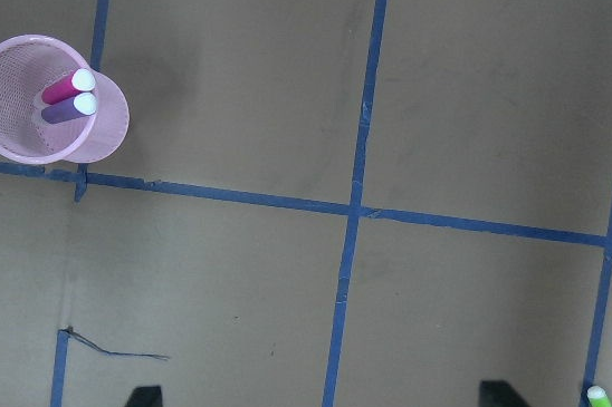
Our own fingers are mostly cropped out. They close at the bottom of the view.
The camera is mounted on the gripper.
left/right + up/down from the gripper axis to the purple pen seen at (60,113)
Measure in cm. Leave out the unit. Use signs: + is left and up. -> [+17.0, +10.2]
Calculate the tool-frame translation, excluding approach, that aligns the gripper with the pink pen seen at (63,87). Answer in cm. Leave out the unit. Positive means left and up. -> [+16.6, +12.0]
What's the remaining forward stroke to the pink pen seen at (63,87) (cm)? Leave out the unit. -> 22.2
